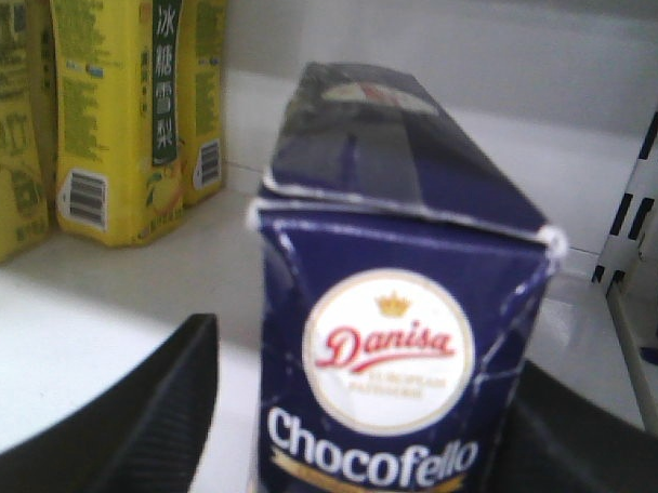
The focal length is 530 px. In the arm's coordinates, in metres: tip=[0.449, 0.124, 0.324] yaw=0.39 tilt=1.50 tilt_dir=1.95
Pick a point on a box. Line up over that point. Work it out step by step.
Box: pixel (142, 115)
Where the gripper would land: (325, 349)
Gap right in the image ≈ -0.095 m
Gap up in the image ≈ 0.183 m
Image right, in the arm's axes = (cos(yaw), sin(yaw)) = (cos(0.39), sin(0.39)) = (0.925, 0.380)
Image up, in the arm's axes = (-sin(yaw), cos(yaw)) = (-0.380, 0.925)
Move = gap right × image right + gap up × image up = -0.095 × (0.925, 0.380) + 0.183 × (-0.380, 0.925) = (-0.157, 0.133) m
New position = tip + move = (0.449, 0.124) + (-0.157, 0.133) = (0.292, 0.257) m
Length of the move = √((-0.157)² + 0.133²) = 0.206 m
Lined up already (within 0.02 m)? 0.206 ≥ 0.02, so no
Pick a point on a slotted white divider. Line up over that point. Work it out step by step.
Slotted white divider: pixel (640, 191)
Where the gripper would land: (325, 349)
Gap right in the image ≈ 0.193 m
Gap up in the image ≈ 0.196 m
Image right, in the arm's axes = (cos(yaw), sin(yaw)) = (cos(0.39), sin(0.39)) = (0.925, 0.380)
Image up, in the arm's axes = (-sin(yaw), cos(yaw)) = (-0.380, 0.925)
Move = gap right × image right + gap up × image up = 0.193 × (0.925, 0.380) + 0.196 × (-0.380, 0.925) = (0.104, 0.255) m
New position = tip + move = (0.449, 0.124) + (0.104, 0.255) = (0.553, 0.379) m
Length of the move = √(0.104² + 0.255²) = 0.275 m
Lined up already (within 0.02 m)? 0.275 ≥ 0.02, so no
